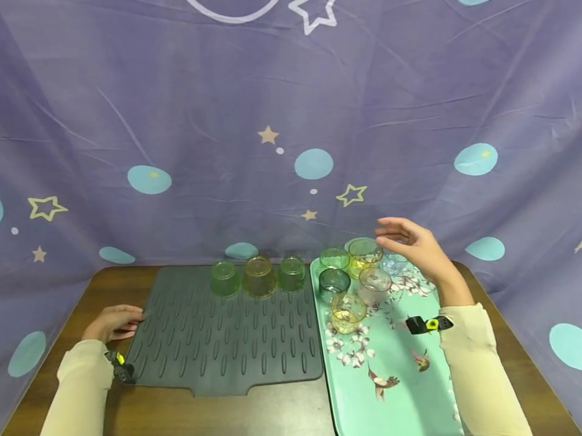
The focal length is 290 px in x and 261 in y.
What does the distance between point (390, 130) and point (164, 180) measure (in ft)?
1.34

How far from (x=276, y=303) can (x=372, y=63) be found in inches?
22.20

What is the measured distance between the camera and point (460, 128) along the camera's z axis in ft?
1.73

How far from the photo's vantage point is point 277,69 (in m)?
0.42

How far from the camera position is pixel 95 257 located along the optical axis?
693 millimetres

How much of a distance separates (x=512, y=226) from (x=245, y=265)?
0.60 meters

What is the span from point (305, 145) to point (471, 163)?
1.099 feet

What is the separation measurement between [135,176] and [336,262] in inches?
21.02

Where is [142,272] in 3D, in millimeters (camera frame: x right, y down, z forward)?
(-383, 156, 730)

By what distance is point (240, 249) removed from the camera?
728mm

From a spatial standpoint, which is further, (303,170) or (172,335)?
(172,335)

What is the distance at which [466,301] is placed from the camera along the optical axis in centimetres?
43.9

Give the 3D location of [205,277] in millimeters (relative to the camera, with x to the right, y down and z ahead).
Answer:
(-220, 172, 735)

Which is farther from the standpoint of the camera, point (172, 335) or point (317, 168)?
point (172, 335)

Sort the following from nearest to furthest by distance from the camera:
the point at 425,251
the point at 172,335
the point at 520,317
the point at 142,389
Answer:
the point at 425,251 → the point at 142,389 → the point at 172,335 → the point at 520,317

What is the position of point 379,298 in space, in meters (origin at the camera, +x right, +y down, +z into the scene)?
(0.213, 0.216, 0.705)

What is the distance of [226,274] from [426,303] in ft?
1.58

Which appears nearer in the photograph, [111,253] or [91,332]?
[91,332]

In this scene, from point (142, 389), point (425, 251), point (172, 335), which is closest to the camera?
point (425, 251)

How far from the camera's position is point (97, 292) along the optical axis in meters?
0.69

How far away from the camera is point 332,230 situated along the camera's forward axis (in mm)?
687

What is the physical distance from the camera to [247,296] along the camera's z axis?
0.69 m

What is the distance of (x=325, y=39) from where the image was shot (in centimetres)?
39.8
